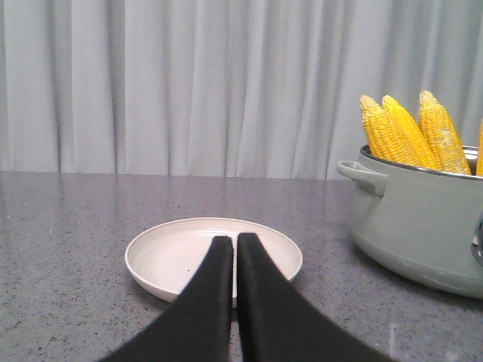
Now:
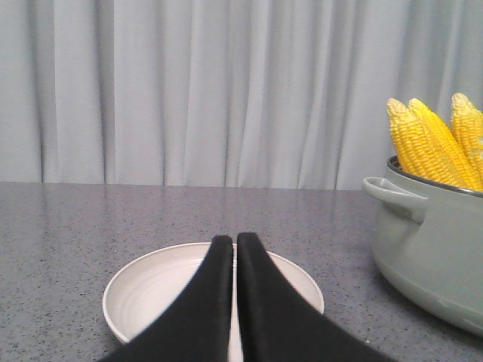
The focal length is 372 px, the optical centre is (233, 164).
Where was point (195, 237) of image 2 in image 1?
[198, 216]
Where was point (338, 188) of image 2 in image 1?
[328, 178]
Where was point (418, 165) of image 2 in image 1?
[384, 150]
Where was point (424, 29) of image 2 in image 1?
[406, 33]
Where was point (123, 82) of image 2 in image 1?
[133, 82]
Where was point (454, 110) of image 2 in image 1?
[421, 105]
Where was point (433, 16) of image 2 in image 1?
[414, 21]
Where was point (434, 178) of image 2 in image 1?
[396, 160]
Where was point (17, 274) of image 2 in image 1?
[49, 243]
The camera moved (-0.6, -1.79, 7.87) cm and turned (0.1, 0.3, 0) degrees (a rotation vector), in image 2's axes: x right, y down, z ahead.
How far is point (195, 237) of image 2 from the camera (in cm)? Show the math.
In image 1: (198, 216)
Lens distortion: small
With the camera's turn undone = (198, 216) rotated by (-0.1, -0.3, 0) degrees = (196, 217)
Parallax in y = 217 − 237 = -20 px
Pixels from centre = 217 − 164 = 53 px
Depth = (focal length × move down − pixels from centre × move ahead) ÷ parallax = (372 × (-1.79) − 53 × 7.87) ÷ (-20) = (-665.88 − 417.11) ÷ (-20) = -1082.99 ÷ (-20) = 54.1 cm
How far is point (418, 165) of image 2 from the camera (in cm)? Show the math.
In image 1: (384, 150)
Lens distortion: small
With the camera's turn undone = (384, 150) rotated by (-0.1, -0.3, 0) degrees = (382, 151)
Parallax in x = 382 − 418 = -36 px
Pixels from centre = 382 − 233 = 149 px
Depth = (focal length × move right − pixels from centre × move ahead) ÷ parallax = (372 × (-0.6) − 149 × 7.87) ÷ (-36) = (-223.2 − 1172.63) ÷ (-36) = -1395.83 ÷ (-36) = 38.8 cm
